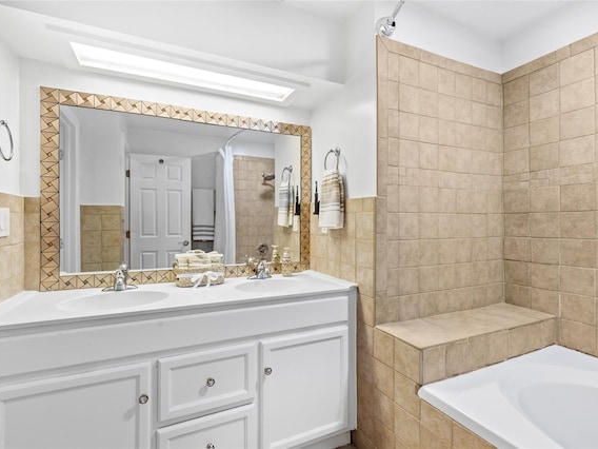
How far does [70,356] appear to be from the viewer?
4.10 feet

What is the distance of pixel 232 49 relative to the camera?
1730mm

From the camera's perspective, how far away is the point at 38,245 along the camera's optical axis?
167 cm

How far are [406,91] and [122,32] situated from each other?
1.50 m

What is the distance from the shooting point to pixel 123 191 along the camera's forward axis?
1883mm

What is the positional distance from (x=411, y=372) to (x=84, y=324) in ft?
4.70

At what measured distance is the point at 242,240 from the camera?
2.19 metres

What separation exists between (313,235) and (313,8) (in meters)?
1.41

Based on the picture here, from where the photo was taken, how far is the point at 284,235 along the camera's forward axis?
7.60 ft

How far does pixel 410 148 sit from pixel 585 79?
1028mm

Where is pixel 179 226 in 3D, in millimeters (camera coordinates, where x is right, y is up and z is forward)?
(-748, -9, 2016)

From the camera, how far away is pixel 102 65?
68.4 inches

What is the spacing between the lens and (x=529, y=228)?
2.11 metres

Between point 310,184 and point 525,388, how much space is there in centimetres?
167

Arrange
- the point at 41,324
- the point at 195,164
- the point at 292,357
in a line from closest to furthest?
the point at 41,324 < the point at 292,357 < the point at 195,164

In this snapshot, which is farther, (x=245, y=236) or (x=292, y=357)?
(x=245, y=236)

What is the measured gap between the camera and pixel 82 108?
176cm

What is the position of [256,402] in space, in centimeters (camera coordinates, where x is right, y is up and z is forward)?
(-21, -88, 160)

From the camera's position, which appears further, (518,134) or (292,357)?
(518,134)

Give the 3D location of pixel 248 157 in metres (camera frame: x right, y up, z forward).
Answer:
(-0.35, 0.46, 2.23)

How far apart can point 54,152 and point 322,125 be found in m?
1.60

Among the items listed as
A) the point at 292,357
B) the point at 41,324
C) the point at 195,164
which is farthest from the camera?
the point at 195,164
